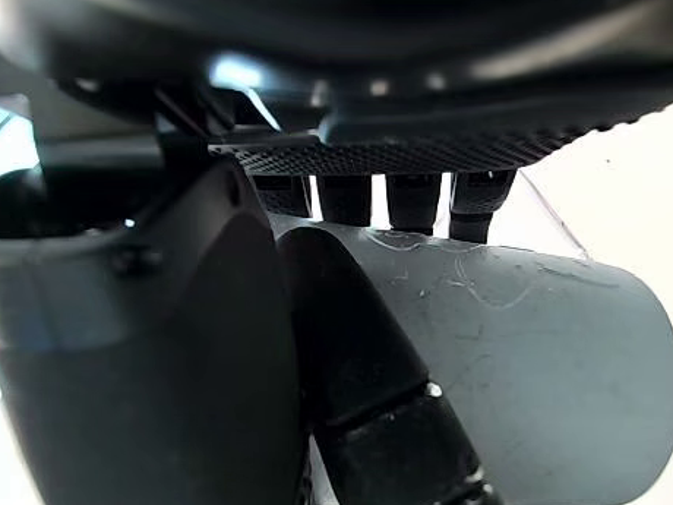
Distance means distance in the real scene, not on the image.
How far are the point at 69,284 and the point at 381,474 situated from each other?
45 mm

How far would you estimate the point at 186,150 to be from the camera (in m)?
0.057

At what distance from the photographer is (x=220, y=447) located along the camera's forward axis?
5.5 cm

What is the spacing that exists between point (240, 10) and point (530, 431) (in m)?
0.089

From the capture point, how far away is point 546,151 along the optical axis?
0.077 metres

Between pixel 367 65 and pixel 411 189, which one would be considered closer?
pixel 367 65

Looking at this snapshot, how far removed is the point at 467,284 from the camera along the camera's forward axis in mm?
97

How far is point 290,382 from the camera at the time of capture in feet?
0.220

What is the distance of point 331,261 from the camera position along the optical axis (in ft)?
0.270

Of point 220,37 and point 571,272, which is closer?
point 220,37

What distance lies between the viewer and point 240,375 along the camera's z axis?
0.058 meters

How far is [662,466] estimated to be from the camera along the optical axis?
9.5cm

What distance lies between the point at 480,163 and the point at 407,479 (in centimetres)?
5.6

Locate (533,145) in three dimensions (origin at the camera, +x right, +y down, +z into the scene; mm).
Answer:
(33, -18, 73)

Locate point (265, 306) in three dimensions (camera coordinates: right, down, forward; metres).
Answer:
(-0.010, 0.008, 0.062)

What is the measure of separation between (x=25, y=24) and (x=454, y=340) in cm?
8.1

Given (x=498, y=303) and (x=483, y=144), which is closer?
(x=483, y=144)

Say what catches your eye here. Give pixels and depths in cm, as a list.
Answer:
- cup [537, 378]: 9.0 cm
